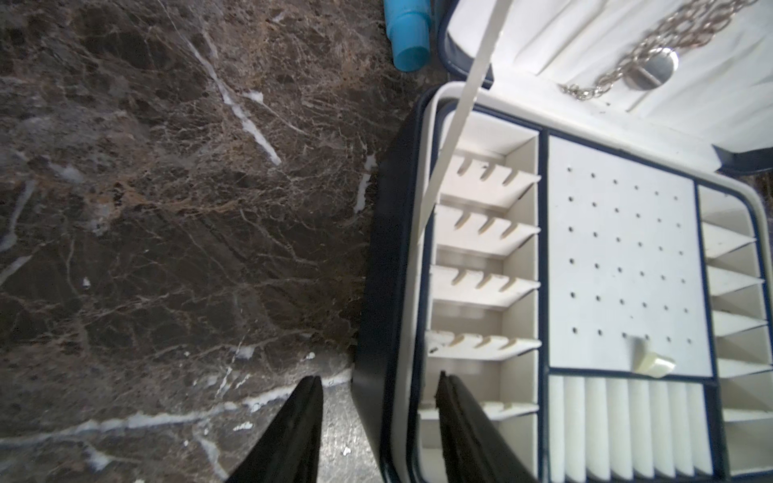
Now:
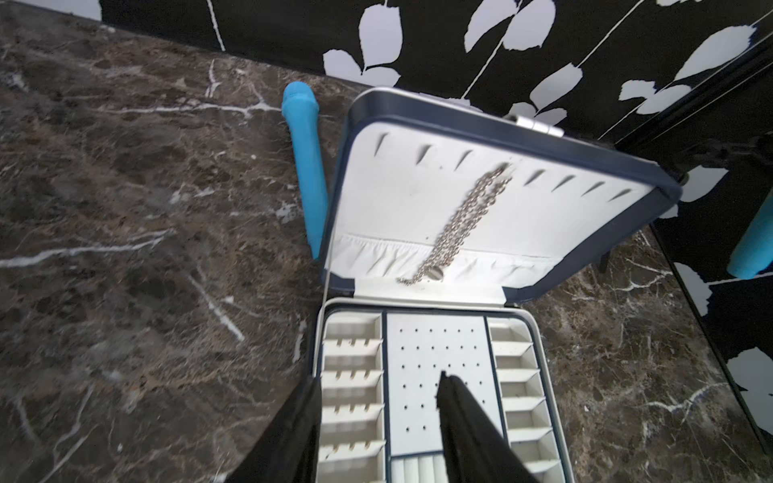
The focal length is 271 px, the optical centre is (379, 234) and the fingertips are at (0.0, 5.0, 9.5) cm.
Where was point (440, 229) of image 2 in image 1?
out of view
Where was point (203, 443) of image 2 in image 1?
[218, 299]
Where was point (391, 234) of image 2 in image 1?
out of view
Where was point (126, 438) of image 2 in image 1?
[96, 272]
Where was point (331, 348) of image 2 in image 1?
[449, 174]
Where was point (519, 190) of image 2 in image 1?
out of view
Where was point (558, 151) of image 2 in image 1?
out of view
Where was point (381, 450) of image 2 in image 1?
[525, 355]
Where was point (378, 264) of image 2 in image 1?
[548, 32]
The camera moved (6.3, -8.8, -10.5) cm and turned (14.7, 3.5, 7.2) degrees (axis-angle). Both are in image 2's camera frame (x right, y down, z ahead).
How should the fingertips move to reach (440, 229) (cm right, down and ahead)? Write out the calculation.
Same point in image 1: out of view, so can't triangulate
Depth by eye ~ 22.2 cm
Right of the camera = (x - centre x) * depth / focal length = (440 - 379) * 22.2 / 271 = 5.0 cm
Down from the camera = (y - centre y) * depth / focal length = (229 - 234) * 22.2 / 271 = -0.4 cm
Offset = (right, down, depth) - fingertips = (5.0, -0.4, 22.2) - (0.0, 5.0, 9.5) = (5.0, -5.4, 12.7) cm
Between the fingers? no
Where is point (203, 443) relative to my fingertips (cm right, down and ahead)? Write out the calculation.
Same point in image 1: (218, 299)
Lens distortion: small, but non-square pixels can throw off triangulation
Depth by eye ~ 23.1 cm
Right of the camera ~ -15.1 cm
Down from the camera ~ 16.8 cm
Offset = (right, down, depth) - fingertips = (-15.1, 16.8, 23.1) - (0.0, 5.0, 9.5) = (-15.1, 11.8, 13.6) cm
Between the fingers? no
